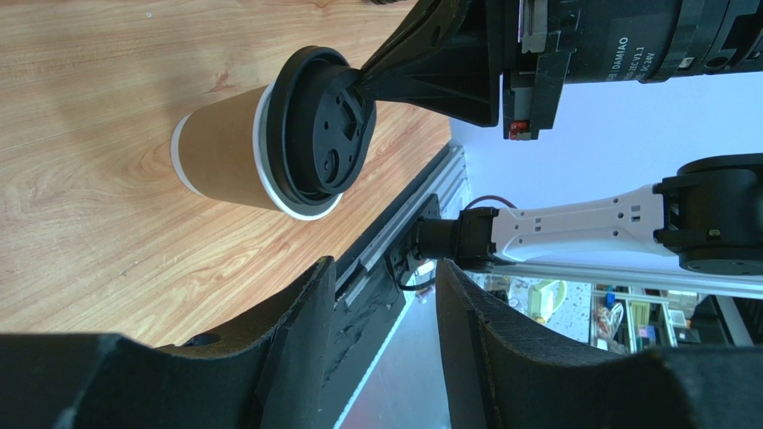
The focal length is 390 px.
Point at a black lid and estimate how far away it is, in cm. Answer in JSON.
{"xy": [322, 117], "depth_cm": 19.3}
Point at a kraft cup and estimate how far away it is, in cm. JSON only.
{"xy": [218, 146], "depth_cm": 21.8}
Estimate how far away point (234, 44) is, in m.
0.294
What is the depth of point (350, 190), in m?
0.449
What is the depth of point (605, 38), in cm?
13.3
